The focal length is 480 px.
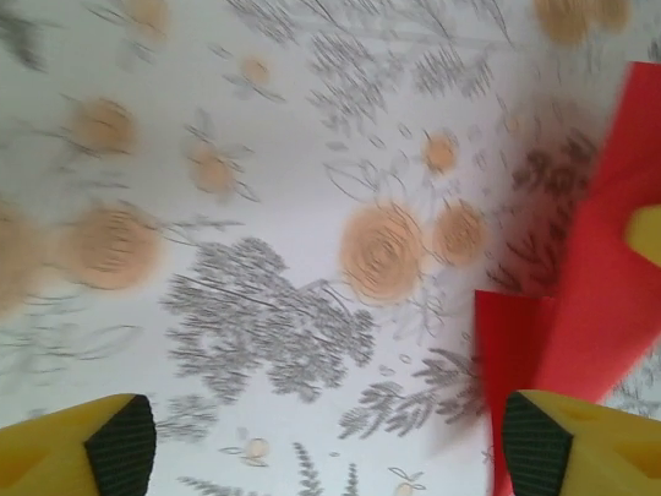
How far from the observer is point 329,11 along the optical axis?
0.191 m

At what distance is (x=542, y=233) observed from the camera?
0.247 m

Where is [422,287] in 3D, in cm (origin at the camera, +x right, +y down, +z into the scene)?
(4.1, 1.7, 21.3)

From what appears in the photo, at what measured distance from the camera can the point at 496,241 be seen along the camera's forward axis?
0.233 m

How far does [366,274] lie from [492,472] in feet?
0.376

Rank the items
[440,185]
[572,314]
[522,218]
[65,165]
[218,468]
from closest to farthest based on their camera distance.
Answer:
[65,165]
[218,468]
[572,314]
[440,185]
[522,218]

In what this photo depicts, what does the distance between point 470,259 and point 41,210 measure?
17.6cm

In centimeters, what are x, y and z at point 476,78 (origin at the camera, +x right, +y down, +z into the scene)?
(7.0, -8.0, 22.6)

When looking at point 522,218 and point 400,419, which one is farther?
point 522,218

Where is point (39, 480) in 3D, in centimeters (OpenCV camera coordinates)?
(-3.8, 3.0, 6.1)

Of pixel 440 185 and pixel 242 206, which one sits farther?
pixel 440 185

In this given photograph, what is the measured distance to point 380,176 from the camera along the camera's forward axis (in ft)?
0.663

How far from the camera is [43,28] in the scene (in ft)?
0.477

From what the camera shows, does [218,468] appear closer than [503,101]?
Yes

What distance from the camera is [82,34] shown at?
151mm

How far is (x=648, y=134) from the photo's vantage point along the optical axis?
18.5cm

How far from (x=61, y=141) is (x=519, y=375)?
205 millimetres

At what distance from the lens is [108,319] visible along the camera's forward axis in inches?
6.12

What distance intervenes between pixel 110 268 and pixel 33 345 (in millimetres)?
32

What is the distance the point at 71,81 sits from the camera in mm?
149

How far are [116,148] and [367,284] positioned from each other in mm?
109

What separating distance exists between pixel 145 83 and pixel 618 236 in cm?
18.5

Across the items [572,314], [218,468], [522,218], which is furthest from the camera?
[522,218]
